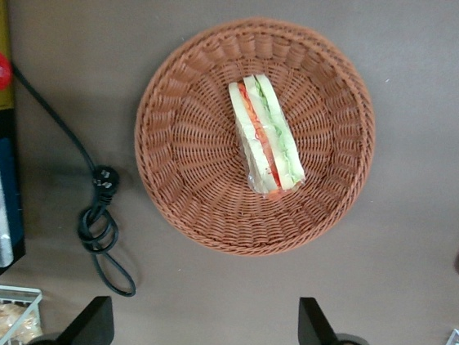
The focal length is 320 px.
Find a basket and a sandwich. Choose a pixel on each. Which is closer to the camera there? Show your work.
Basket: at (190, 165), depth ~ 44.4 cm
Sandwich: at (275, 168), depth ~ 33.7 cm
Compare the depths: 33.7 < 44.4
Closer: sandwich
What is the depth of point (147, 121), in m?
0.382
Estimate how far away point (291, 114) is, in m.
0.408
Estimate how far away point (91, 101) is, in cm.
42.0
